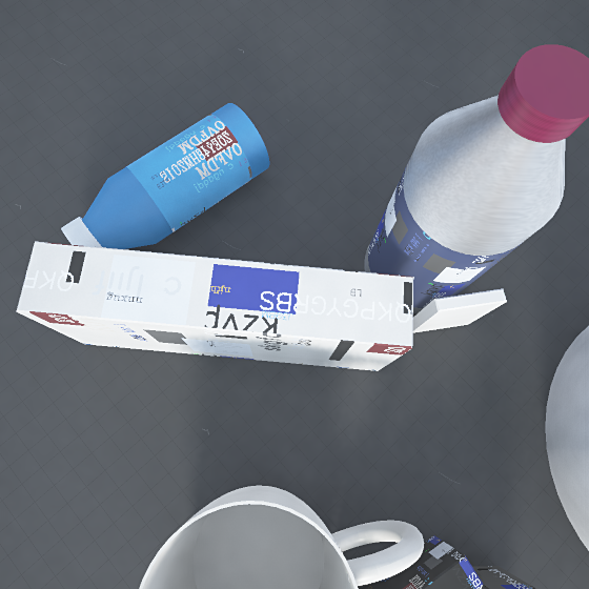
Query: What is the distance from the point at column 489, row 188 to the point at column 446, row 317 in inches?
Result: 4 inches.
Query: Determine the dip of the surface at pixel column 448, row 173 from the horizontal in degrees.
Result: 60°.
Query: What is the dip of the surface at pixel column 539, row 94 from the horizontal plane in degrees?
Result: 0°.
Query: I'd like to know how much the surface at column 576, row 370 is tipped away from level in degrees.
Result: 79°.
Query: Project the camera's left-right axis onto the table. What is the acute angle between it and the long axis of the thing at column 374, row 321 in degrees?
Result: 5°.
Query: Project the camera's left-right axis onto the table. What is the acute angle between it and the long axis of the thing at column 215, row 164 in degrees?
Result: 38°.
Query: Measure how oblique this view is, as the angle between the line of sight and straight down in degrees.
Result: 17°.
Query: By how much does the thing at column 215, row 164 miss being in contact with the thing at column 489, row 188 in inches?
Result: 3 inches.
